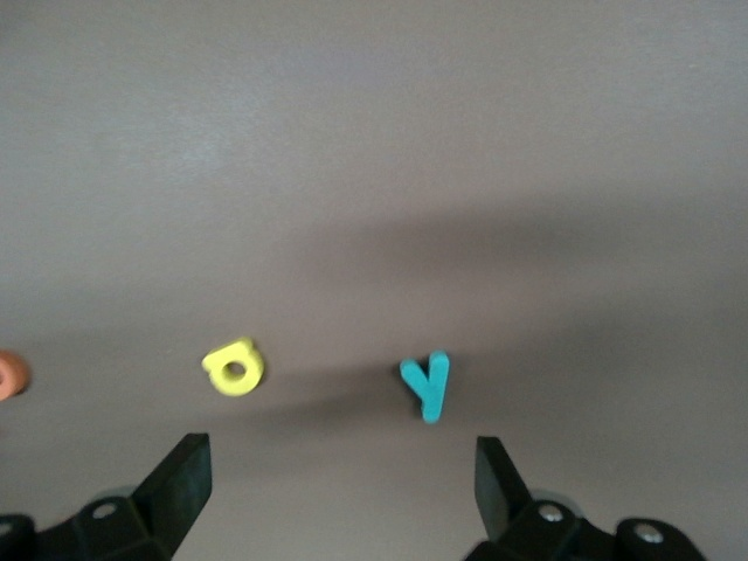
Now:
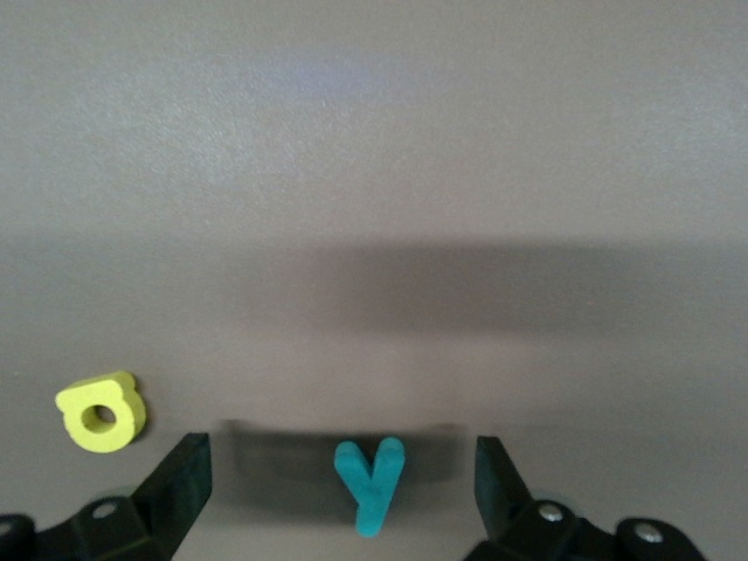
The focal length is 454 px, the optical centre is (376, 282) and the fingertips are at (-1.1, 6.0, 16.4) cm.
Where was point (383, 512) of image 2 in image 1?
[440, 402]
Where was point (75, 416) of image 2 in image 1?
[217, 373]
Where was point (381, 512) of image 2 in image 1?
[439, 402]
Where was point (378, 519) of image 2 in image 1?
[437, 407]
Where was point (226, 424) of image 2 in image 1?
[321, 361]
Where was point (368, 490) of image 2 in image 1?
[427, 389]
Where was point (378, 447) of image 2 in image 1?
[429, 358]
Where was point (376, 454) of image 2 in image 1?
[429, 364]
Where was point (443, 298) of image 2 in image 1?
[458, 248]
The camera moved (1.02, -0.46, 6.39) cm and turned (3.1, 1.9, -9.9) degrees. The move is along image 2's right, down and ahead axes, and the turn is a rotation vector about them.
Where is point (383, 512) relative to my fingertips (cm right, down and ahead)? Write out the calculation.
In image 1: (440, 402)
Lens distortion: small
Without the rotation = (440, 402) rotated by (-3.1, -1.9, 9.9) degrees = (402, 436)
Disparity in y = 436 - 512 = -76 px
Pixels from centre = 436 - 282 = 154 px
Depth = (focal length * move down - pixels from centre * move ahead) / disparity = (454 * (-0.46) - 154 * 6.39) / (-76) = (-208.84 - 984.06) / (-76) = -1192.9 / (-76) = 15.7 cm
Right of the camera = (x - centre x) * depth / focal length = (383 - 376) * 15.7 / 454 = 0.2 cm
Down from the camera = (y - centre y) * depth / focal length = (512 - 282) * 15.7 / 454 = 8.0 cm
From the fingertips = (right, down, depth) - fingertips = (0.2, 8.0, 15.7) - (-1.1, 6.0, 16.4) = (1.3, 2.0, -0.7) cm
Between the fingers? no
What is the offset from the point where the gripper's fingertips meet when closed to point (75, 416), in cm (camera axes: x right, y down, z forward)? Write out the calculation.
In image 1: (217, 373)
Lens distortion: small
Without the rotation = (217, 373) rotated by (-3.1, -1.9, 9.9) degrees = (182, 369)
Disparity in x = 182 - 75 = 107 px
Pixels from centre = 182 - 376 = -194 px
Depth = (focal length * move right - pixels from centre * move ahead) / disparity = (454 * 1.02 - (-194) * 6.39) / 107 = (463.08 - (-1239.66)) / 107 = 1702.74 / 107 = 15.9 cm
Right of the camera ~ -10.7 cm
Down from the camera ~ 4.8 cm
From the fingertips = (right, down, depth) - fingertips = (-10.7, 4.8, 15.9) - (-1.1, 6.0, 16.4) = (-9.6, -1.2, -0.5) cm
Between the fingers? no
